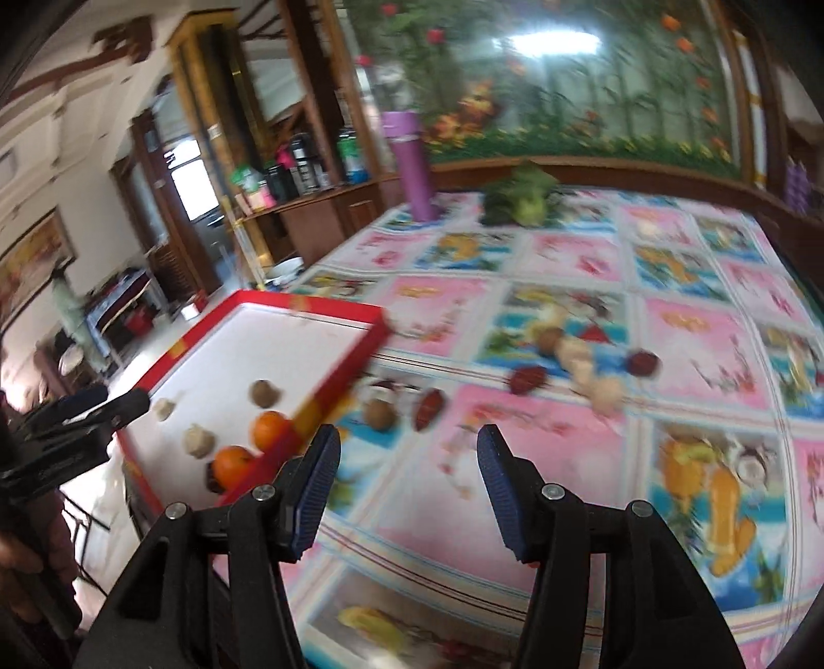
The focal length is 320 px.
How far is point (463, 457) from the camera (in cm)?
18.4
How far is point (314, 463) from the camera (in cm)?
8.7
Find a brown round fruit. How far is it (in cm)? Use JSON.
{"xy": [265, 394], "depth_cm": 24.6}
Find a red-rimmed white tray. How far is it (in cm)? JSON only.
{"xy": [330, 307], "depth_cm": 32.7}
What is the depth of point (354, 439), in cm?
21.5
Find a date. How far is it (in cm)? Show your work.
Location: (430, 407)
Endpoints: (418, 431), (439, 389)
Span in pixels = √((439 - 418)² + (431 - 389)²) = 47 px
True span ≈ 3.3 cm
Depth = focal length × true span / span in pixels = 320 × 3.3 / 47 = 22.5 cm
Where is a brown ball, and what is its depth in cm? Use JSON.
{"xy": [380, 415], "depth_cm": 20.7}
